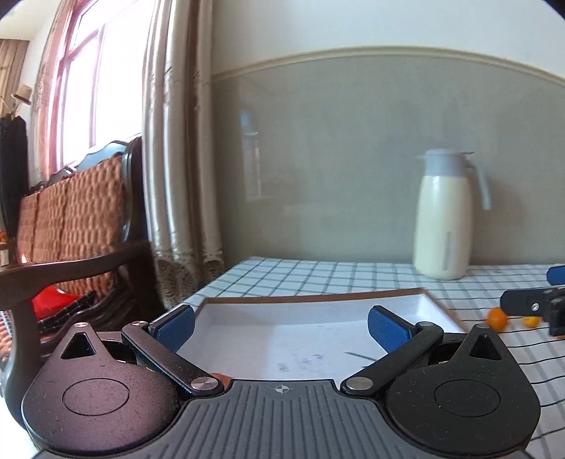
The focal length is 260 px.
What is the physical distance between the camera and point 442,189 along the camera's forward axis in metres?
0.459

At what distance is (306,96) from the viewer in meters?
0.624

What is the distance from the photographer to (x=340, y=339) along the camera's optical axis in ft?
1.090

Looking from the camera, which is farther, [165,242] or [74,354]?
[165,242]

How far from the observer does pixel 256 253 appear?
767 millimetres

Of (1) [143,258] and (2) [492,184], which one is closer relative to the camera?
(2) [492,184]

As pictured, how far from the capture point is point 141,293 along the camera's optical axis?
72.1cm

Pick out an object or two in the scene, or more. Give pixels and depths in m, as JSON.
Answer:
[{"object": "white tray", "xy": [317, 307], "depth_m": 0.371}]

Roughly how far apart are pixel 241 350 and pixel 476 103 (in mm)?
761

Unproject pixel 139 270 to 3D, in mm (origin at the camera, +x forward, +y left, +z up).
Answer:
(710, 432, -78)

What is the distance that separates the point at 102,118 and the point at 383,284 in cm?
149.8

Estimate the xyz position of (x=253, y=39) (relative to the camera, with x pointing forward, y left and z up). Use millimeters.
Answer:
(630, 90, 629)

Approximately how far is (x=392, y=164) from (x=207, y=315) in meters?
0.537

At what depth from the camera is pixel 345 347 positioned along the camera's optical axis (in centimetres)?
31.3

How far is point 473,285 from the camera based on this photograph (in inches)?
17.53

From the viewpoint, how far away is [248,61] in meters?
0.652

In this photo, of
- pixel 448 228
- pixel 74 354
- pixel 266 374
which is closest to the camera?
pixel 74 354

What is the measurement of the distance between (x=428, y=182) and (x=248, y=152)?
1.573 ft
